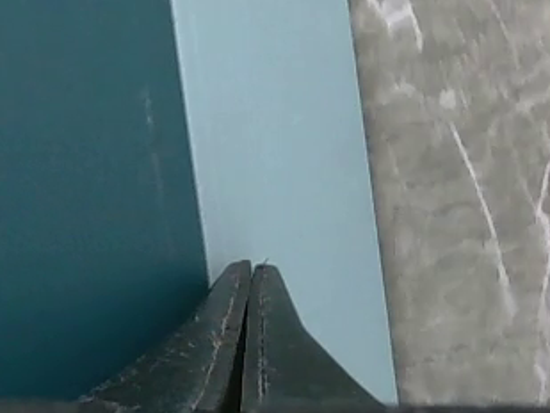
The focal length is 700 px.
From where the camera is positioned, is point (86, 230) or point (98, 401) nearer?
point (98, 401)

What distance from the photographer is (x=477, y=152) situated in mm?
199

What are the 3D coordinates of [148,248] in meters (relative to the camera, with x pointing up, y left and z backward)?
(-0.008, 0.024, -0.134)

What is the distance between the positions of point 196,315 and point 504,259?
0.118 metres

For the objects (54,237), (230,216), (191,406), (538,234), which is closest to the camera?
(191,406)

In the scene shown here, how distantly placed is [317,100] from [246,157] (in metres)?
0.039

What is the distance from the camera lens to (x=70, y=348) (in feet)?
0.391

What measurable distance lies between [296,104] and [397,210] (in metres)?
0.054

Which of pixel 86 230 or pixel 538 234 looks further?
pixel 538 234

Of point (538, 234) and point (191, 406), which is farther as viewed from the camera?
point (538, 234)

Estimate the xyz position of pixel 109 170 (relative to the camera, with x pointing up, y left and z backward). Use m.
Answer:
(0.007, 0.030, -0.128)

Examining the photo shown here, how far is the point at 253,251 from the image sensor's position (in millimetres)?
163

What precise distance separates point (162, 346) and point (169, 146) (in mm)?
55

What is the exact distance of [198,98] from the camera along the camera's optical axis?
0.491 feet

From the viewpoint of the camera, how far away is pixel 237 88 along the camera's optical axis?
0.533 ft

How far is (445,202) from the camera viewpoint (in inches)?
8.14

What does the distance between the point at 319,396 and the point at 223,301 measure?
41mm

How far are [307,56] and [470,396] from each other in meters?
0.112

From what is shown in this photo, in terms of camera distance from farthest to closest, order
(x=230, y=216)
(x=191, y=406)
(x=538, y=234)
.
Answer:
1. (x=538, y=234)
2. (x=230, y=216)
3. (x=191, y=406)

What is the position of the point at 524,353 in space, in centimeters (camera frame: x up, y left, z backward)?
(-4.2, -7.1, -20.0)

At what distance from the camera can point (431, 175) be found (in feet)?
0.683

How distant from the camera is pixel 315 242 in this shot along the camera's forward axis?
0.621ft

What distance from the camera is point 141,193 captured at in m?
0.134
